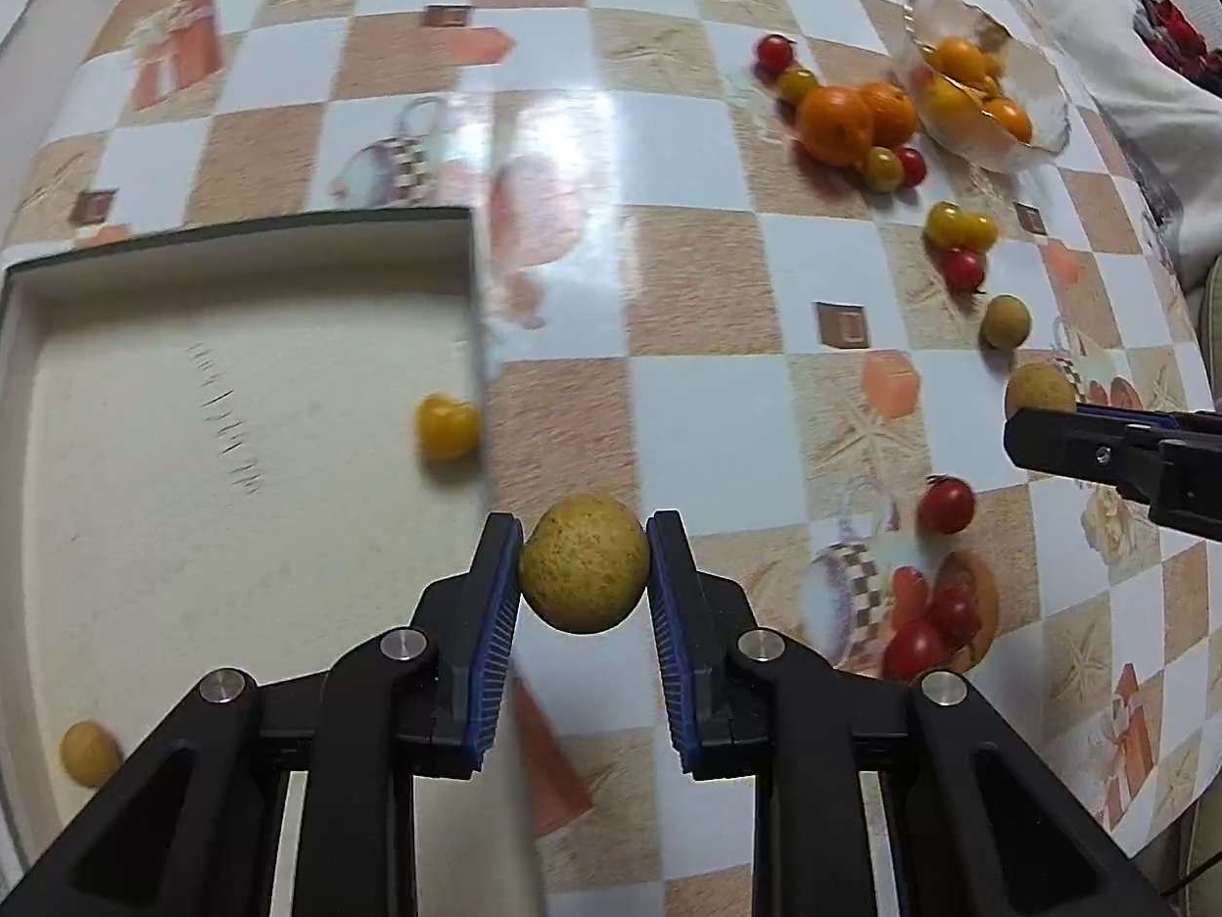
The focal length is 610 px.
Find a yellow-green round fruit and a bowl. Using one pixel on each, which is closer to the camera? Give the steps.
Yellow-green round fruit: pixel (587, 552), depth ≈ 10.5 cm
Bowl: pixel (934, 17), depth ≈ 27.7 cm
Depths: 10.5 < 27.7
Answer: yellow-green round fruit
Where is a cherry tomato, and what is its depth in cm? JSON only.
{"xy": [913, 649], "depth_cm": 18.1}
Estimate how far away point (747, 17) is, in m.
0.296
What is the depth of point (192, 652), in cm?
16.1
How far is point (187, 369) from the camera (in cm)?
19.2
